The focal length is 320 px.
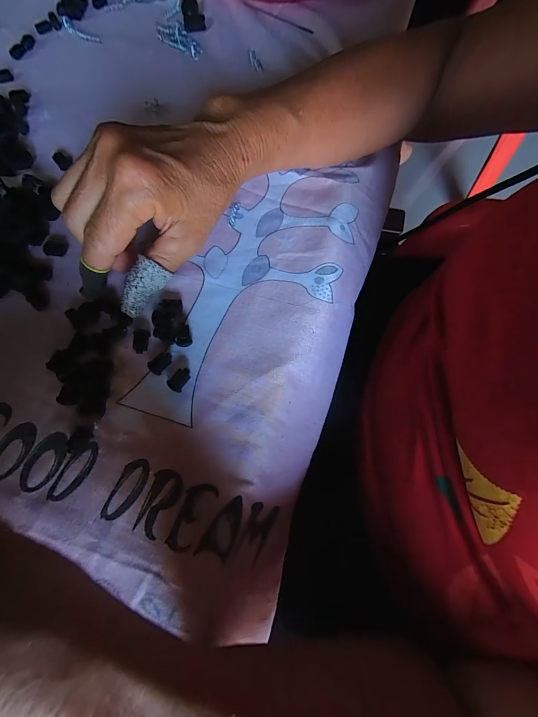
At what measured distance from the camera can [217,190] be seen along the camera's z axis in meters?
0.190

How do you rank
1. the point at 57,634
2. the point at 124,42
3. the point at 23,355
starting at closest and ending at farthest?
1. the point at 57,634
2. the point at 23,355
3. the point at 124,42

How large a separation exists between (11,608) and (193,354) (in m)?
0.140

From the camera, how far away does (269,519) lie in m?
0.199

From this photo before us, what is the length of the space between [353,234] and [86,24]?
0.354 m

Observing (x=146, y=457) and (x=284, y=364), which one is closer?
(x=146, y=457)

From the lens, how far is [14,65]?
0.858ft

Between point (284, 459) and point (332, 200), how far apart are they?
0.643 ft

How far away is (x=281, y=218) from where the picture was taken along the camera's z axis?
0.800 ft

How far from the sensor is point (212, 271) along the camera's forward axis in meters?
0.226

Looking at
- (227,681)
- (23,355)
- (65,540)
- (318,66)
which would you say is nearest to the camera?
(227,681)

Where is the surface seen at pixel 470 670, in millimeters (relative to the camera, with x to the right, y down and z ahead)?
(99, 154, 184)

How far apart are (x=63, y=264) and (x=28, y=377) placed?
85mm

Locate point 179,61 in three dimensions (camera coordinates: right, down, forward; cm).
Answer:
(-8.9, -29.5, 28.5)

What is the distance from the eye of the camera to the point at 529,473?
0.466 feet

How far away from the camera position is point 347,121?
0.753ft

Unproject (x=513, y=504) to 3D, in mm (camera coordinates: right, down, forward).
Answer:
(99, 58, 148)

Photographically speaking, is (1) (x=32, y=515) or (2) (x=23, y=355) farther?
(2) (x=23, y=355)

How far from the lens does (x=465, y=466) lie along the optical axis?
0.566ft

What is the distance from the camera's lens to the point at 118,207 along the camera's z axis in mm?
157

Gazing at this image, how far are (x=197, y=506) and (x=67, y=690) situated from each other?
0.296 feet

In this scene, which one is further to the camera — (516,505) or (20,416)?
(20,416)

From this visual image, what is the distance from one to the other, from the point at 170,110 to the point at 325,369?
266mm
